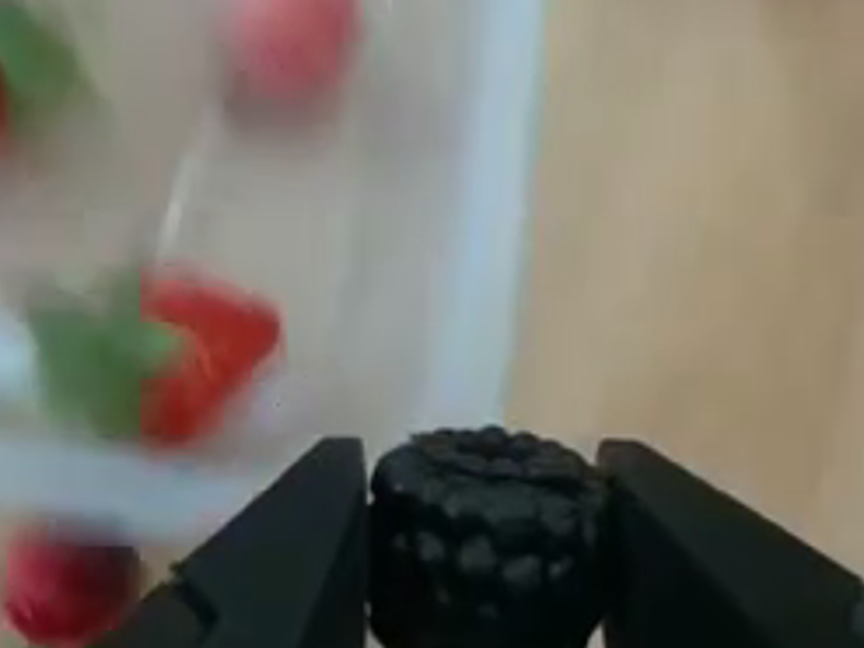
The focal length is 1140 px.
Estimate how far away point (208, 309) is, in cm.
23.0
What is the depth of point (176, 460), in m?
0.23
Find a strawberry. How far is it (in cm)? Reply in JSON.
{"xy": [159, 348], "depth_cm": 22.4}
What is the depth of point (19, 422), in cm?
22.7
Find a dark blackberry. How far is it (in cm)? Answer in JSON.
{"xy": [491, 502], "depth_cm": 10.0}
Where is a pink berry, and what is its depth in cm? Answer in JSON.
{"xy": [288, 12], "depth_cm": 26.5}
